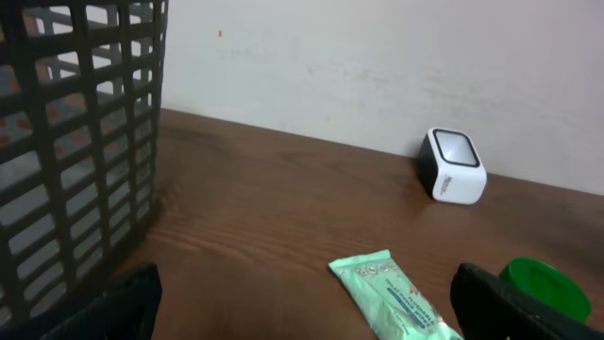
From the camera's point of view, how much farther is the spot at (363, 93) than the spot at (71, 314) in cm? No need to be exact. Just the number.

53

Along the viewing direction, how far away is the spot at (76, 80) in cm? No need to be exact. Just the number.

17

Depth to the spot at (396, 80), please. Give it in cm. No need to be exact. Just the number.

58

